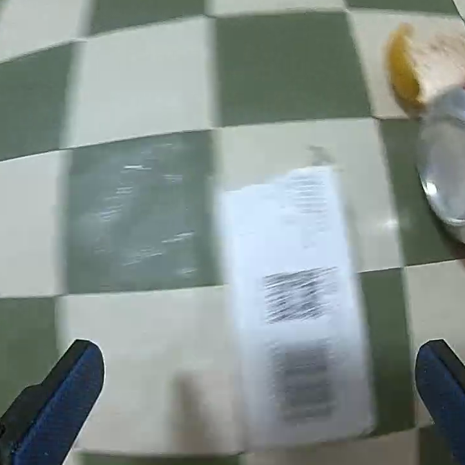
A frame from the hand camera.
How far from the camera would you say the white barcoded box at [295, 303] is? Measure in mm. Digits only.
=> 126
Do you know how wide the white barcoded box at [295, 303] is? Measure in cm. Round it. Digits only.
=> 4
